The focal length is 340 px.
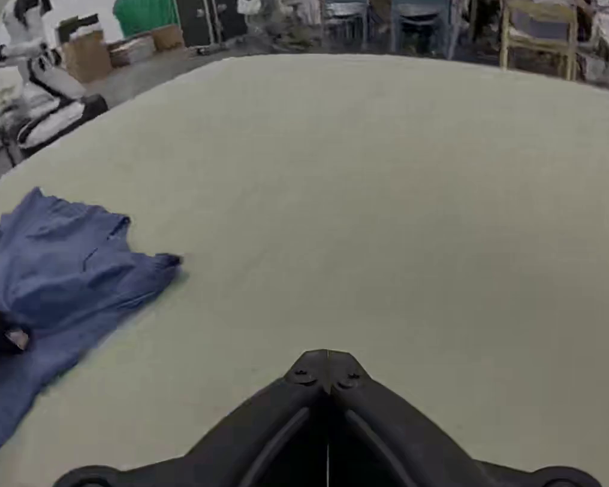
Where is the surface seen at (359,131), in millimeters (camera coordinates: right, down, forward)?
(93, -190, 552)

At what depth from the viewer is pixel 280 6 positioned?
9.982 feet

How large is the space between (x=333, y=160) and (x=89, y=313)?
1.231 ft

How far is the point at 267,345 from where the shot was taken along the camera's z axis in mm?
271

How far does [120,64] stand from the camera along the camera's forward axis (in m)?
6.06

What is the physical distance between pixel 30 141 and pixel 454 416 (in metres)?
2.65

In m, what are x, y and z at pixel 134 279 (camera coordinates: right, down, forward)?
(-0.181, 0.040, 0.336)

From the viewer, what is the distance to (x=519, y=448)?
171 mm

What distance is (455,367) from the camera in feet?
0.75

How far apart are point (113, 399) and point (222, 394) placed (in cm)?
9.9

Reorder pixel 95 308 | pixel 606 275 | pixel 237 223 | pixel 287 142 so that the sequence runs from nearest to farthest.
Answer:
pixel 606 275 → pixel 95 308 → pixel 237 223 → pixel 287 142

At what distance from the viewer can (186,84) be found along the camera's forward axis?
107.3cm

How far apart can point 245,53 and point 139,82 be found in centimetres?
158.2

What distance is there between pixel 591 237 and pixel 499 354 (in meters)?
0.20

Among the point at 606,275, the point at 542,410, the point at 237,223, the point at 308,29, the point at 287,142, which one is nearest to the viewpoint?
the point at 542,410

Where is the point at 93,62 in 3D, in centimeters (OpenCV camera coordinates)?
(-421.7, -341.0, 524.4)

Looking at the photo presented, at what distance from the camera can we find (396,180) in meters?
0.43

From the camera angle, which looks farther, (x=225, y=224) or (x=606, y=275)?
(x=225, y=224)

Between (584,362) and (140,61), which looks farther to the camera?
(140,61)

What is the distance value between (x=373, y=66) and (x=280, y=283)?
85.1cm

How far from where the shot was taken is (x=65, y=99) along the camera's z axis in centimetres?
198.6

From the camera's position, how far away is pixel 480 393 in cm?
20.9

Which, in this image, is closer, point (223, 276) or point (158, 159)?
point (223, 276)
